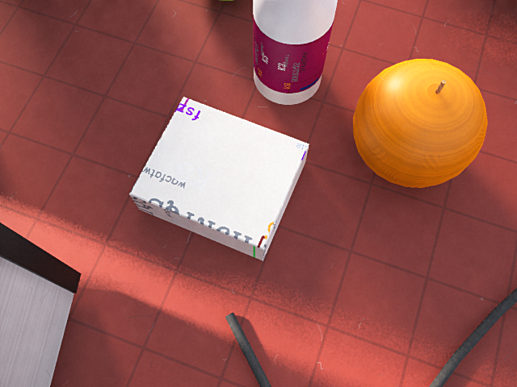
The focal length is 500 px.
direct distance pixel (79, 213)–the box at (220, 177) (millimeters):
100
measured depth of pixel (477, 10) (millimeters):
387
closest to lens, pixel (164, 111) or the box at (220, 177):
box at (220, 177)
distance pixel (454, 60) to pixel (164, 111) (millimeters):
217
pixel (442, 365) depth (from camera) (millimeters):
293
